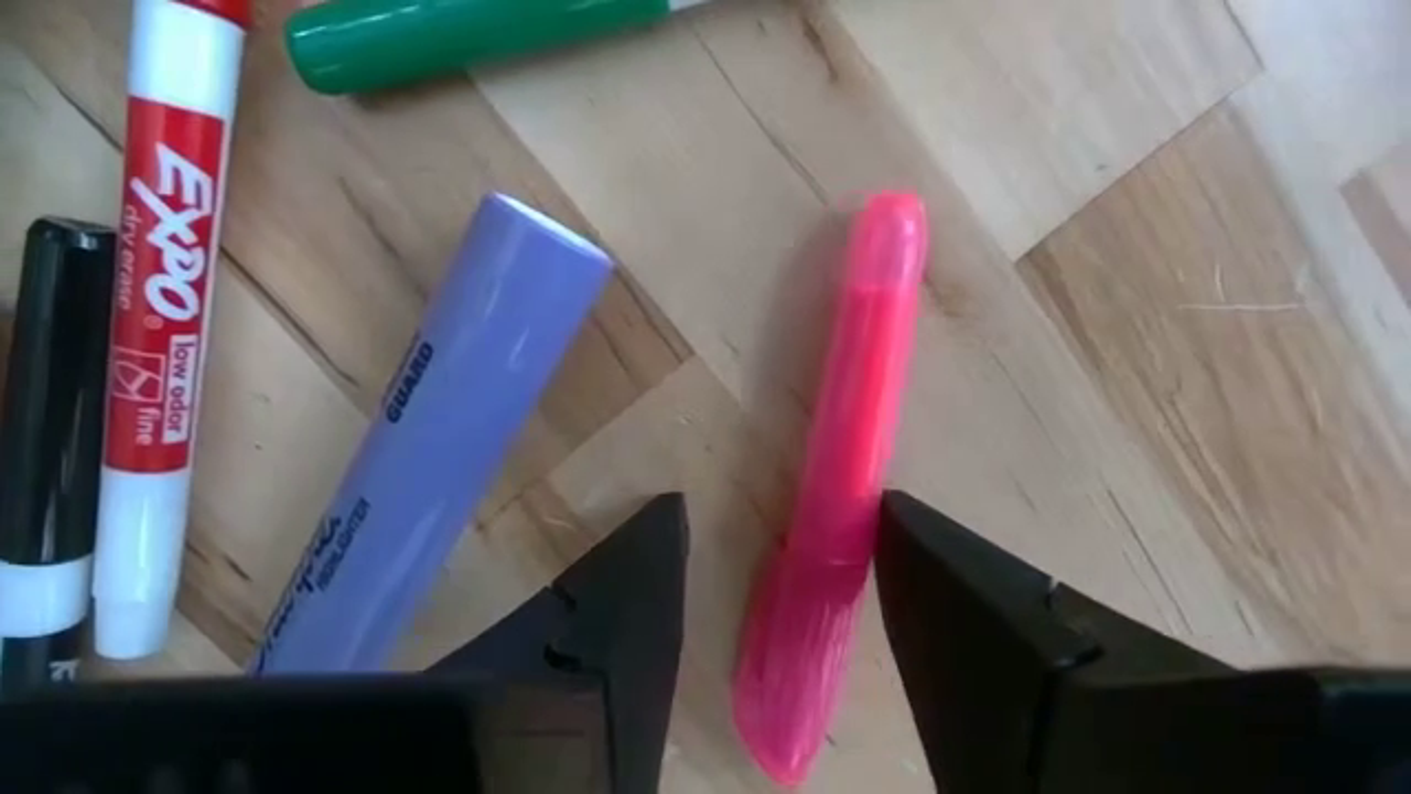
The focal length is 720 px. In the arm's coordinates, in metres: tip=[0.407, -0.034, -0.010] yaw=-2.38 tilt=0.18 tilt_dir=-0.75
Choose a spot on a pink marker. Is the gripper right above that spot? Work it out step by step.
Pink marker: at (849, 420)
Going straight down, the gripper lands at: (788, 520)
Gap right in the picture ≈ 0.008 m
Gap up in the picture ≈ 0.017 m
Picture right, in the arm's axes = (cos(yaw), sin(yaw)) = (cos(-2.38), sin(-2.38)) = (-0.724, -0.690)
Picture up, in the arm's axes = (-sin(yaw), cos(yaw)) = (0.690, -0.724)
Move = gap right · picture right + gap up · picture up = 0.008 · (-0.724, -0.690) + 0.017 · (0.690, -0.724) = (0.006, -0.018) m
Goal = tip + move = (0.407, -0.034) + (0.006, -0.018) = (0.413, -0.052) m
Length of the move = √(0.006² + (-0.018)²) = 0.019 m
Lined up (within 0.02 m)? 0.019 < 0.02, so yes
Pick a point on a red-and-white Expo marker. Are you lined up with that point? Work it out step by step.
Red-and-white Expo marker: at (162, 287)
Going straight down, the gripper lands at: (788, 520)
Gap right in the picture ≈ -0.082 m
Gap up in the picture ≈ 0.036 m
Picture right, in the arm's axes = (cos(yaw), sin(yaw)) = (cos(-2.38), sin(-2.38)) = (-0.724, -0.690)
Picture up, in the arm's axes = (-sin(yaw), cos(yaw)) = (0.690, -0.724)
Move = gap right · picture right + gap up · picture up = -0.082 · (-0.724, -0.690) + 0.036 · (0.690, -0.724) = (0.084, 0.031) m
Goal = tip + move = (0.407, -0.034) + (0.084, 0.031) = (0.491, -0.003) m
Length of the move = √(0.084² + 0.031²) = 0.090 m
Lined up (within 0.02 m)? 0.090 ≥ 0.02, so no
